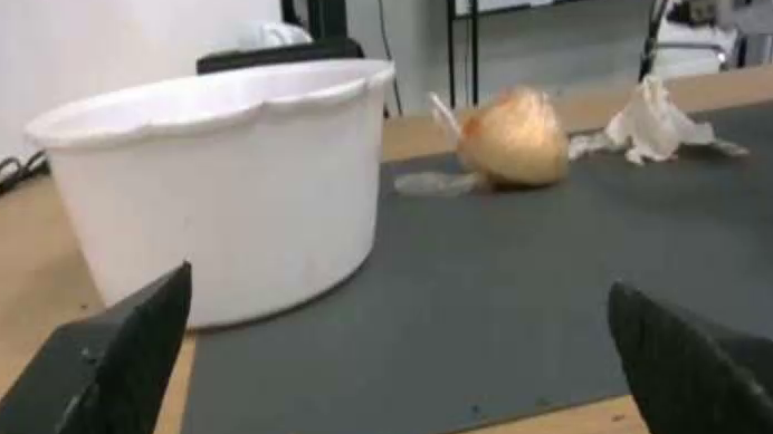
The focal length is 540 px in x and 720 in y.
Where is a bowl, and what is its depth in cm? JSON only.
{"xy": [222, 186], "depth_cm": 27.3}
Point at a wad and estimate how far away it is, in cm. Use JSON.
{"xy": [652, 123], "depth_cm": 48.7}
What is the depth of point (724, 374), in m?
0.09
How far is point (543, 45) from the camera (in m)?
3.00
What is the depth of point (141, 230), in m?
0.28
